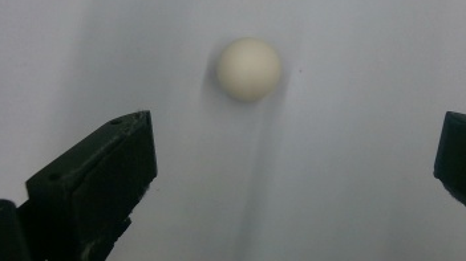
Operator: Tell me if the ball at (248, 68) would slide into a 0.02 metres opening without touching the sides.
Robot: Nope
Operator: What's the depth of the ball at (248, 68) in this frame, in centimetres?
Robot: Roughly 17.0 centimetres
